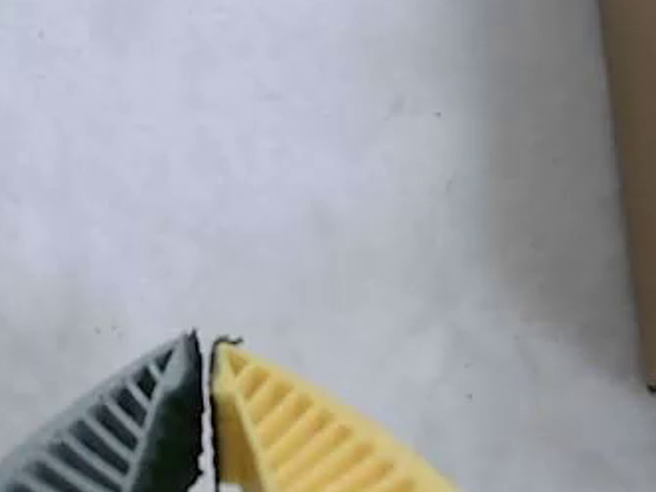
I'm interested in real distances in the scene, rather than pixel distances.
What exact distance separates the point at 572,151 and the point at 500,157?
2.1 centimetres

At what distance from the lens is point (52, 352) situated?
18.8cm

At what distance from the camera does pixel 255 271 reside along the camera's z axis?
0.20 m

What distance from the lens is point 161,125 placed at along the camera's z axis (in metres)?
0.22

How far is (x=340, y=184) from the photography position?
0.22 meters

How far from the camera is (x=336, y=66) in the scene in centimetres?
24.0

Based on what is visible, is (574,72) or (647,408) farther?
(574,72)

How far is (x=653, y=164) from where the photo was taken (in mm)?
224

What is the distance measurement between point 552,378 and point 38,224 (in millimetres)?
122

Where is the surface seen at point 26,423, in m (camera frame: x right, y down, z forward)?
(-0.062, 0.037, 0.183)

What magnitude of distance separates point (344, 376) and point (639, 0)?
0.13 metres

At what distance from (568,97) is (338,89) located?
2.49 inches

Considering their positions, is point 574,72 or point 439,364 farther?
point 574,72

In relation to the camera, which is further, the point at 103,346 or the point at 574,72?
the point at 574,72

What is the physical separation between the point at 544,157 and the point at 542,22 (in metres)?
0.05

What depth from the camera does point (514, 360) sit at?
0.20 metres

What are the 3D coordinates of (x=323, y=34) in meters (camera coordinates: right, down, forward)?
(-0.001, -0.059, 0.245)

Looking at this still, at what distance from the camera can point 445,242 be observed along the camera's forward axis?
21.6 centimetres

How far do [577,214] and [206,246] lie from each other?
0.308 feet

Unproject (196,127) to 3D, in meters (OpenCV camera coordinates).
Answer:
(-0.033, -0.030, 0.223)

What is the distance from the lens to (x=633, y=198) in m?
0.23
